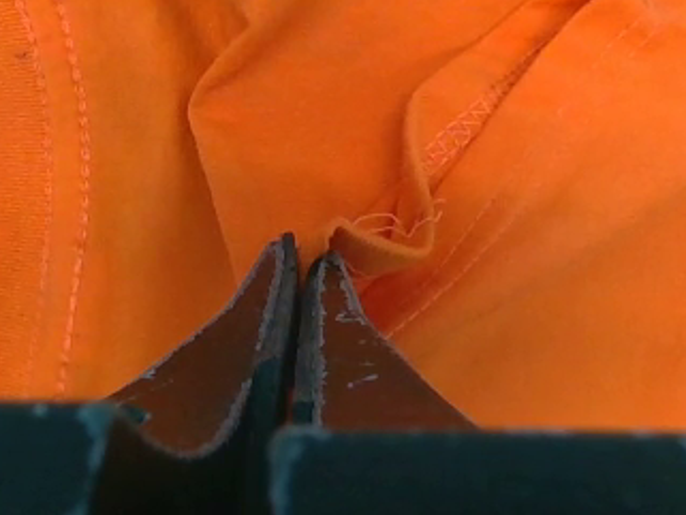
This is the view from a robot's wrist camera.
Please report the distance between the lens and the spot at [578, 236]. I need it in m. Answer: 0.204 m
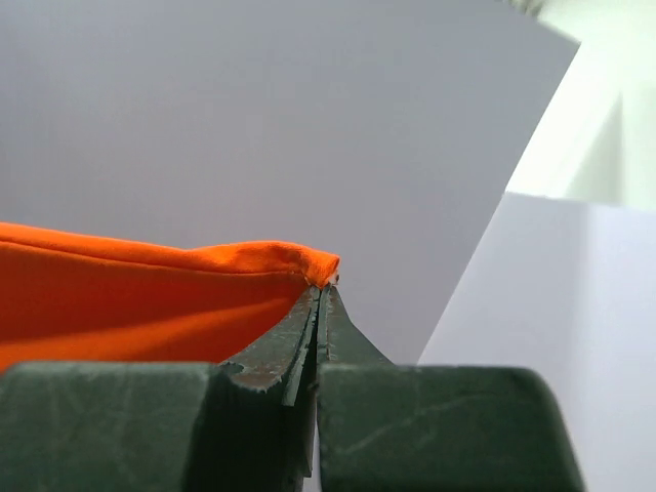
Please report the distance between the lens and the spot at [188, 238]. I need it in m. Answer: 0.854 m
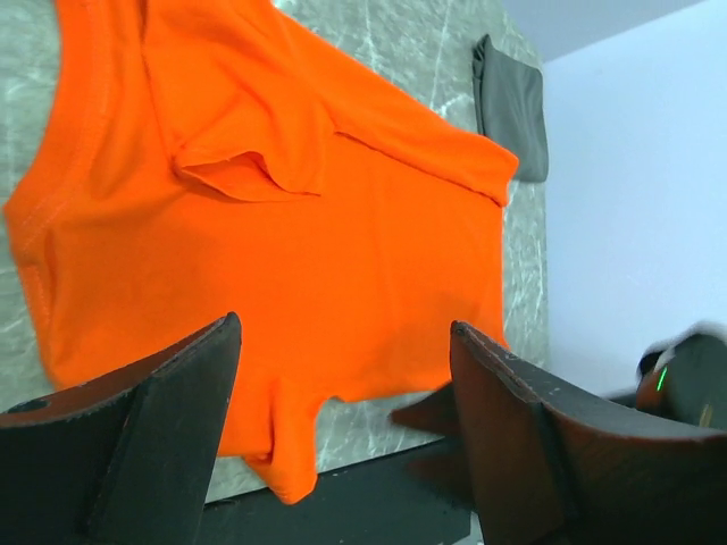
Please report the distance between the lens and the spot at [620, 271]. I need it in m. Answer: 0.786 m
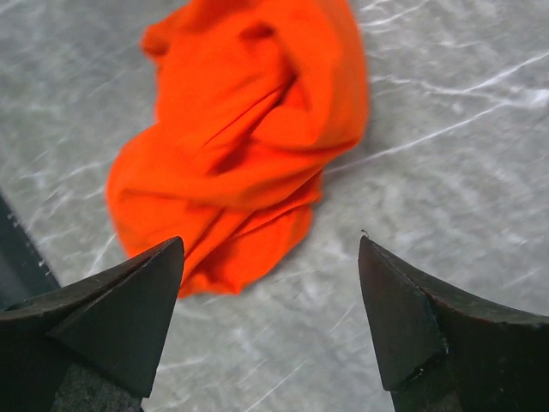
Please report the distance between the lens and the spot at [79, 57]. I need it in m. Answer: 0.335 m
